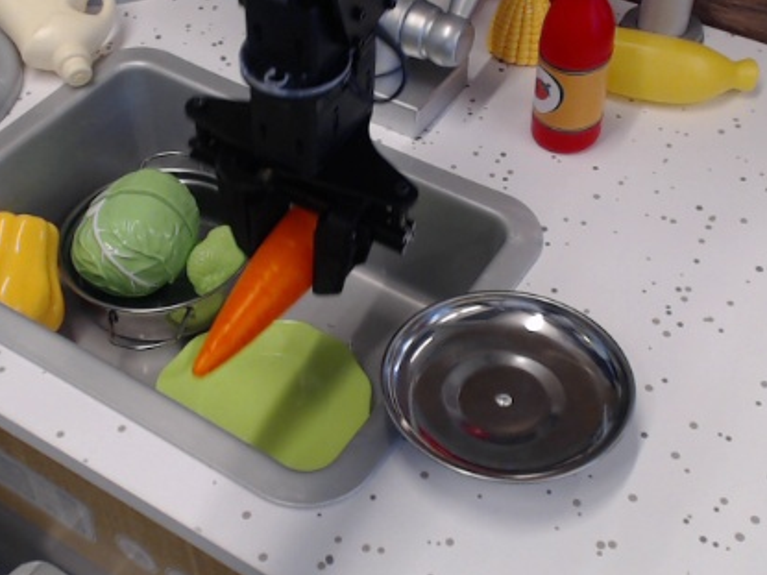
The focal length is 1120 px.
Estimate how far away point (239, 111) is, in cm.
44.4
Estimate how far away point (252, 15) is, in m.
0.378
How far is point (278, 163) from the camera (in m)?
0.426
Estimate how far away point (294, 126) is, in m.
0.407
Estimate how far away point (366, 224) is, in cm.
43.5
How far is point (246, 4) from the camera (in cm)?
37.7
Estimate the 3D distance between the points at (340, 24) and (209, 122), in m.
0.091
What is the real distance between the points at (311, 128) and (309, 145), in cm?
0.8
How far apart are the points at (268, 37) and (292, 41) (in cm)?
1.0
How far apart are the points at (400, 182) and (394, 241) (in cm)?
2.5
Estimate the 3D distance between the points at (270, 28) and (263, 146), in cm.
5.9
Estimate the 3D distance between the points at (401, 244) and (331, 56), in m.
0.082
